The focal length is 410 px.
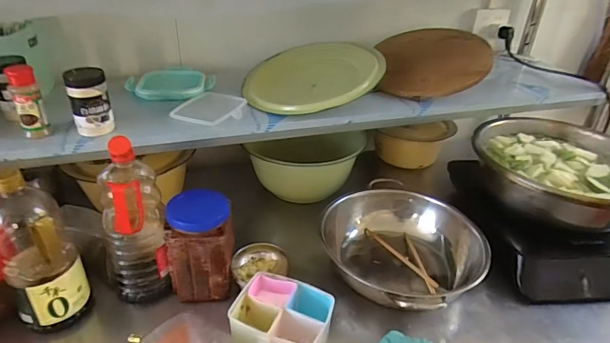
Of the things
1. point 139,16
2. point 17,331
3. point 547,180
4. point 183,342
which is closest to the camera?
point 183,342

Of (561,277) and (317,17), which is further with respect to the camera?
(317,17)

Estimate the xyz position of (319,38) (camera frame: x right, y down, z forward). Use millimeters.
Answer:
(40, -362, 1123)

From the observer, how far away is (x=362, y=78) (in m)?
0.875

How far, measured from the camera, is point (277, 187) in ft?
3.288

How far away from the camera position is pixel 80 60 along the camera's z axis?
3.037 ft

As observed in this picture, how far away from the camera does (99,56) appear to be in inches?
37.41

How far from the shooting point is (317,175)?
3.231ft

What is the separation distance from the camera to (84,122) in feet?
2.298

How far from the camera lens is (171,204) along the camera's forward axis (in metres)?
0.702

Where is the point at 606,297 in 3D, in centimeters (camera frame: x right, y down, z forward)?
(59.2, 24.8, 80.9)

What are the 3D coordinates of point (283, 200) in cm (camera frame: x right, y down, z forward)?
(-5.3, 7.2, 102.2)

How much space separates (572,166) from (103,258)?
0.963 meters

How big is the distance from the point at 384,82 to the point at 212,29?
454 mm

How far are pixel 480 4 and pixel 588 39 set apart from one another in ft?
1.477

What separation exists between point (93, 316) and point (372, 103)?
2.215 feet

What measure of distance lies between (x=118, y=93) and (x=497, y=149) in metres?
0.883

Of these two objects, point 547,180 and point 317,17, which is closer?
point 547,180

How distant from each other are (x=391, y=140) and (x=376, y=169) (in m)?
0.095

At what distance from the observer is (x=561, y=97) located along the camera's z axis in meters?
1.077

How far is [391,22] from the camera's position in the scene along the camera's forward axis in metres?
1.121

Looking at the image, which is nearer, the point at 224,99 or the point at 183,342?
the point at 183,342

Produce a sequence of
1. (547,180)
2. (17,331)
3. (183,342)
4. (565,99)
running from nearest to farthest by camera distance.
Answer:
(183,342) → (17,331) → (547,180) → (565,99)
